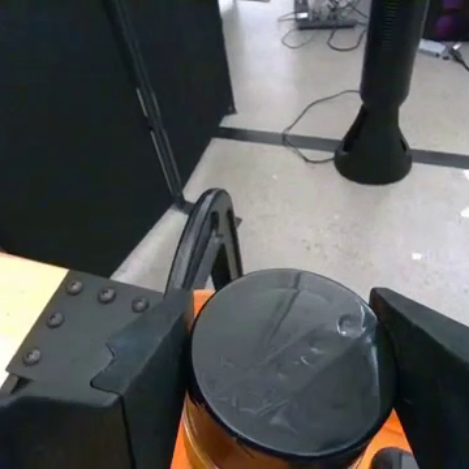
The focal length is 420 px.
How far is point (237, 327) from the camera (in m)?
0.095
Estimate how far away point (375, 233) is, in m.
1.253
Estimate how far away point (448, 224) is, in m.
1.244
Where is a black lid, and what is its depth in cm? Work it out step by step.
Pixel: (292, 352)
Edge pixels: (192, 364), (394, 364)
Size in pixels = 394 − 192 = 202 px
Real size ≈ 4.3 cm
Depth = focal length × real size ÷ size in pixels = 420 × 4.3 ÷ 202 = 8.9 cm
